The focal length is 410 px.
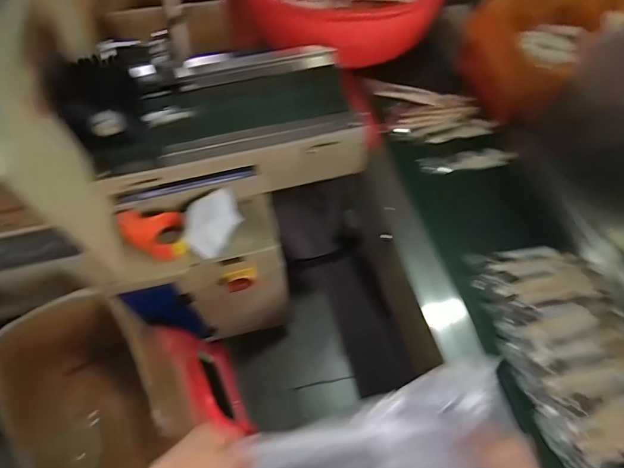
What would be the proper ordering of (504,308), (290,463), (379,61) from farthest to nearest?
(379,61)
(504,308)
(290,463)

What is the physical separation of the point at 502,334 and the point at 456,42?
801 mm

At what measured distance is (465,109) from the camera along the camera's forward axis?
3.472 ft

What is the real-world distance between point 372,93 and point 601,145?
0.533 meters

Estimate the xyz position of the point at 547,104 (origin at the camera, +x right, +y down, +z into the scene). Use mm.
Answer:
(585, -322, 1023)

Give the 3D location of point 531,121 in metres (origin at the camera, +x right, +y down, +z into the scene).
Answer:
(0.573, -0.295, 1.075)

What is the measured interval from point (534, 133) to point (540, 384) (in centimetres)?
66.2

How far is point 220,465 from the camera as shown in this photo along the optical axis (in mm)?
476

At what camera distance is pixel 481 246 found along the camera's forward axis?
977mm

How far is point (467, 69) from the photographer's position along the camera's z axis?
1157 mm

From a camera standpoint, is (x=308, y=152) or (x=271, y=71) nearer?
(x=308, y=152)

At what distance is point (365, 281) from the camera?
58.57 inches

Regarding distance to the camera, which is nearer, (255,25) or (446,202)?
(446,202)

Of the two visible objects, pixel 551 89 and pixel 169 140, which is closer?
pixel 551 89

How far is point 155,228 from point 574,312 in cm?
87.7

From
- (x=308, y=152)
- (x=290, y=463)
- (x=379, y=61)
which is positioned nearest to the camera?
(x=290, y=463)

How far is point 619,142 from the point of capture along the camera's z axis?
34.21 inches

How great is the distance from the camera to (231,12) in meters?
1.127

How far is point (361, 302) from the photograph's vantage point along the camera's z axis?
1493mm

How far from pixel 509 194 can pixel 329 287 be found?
28.70 inches

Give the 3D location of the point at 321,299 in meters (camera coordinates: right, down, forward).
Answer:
(0.034, 0.240, 1.515)

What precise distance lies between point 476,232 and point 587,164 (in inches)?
11.98

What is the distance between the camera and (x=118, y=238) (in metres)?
0.876
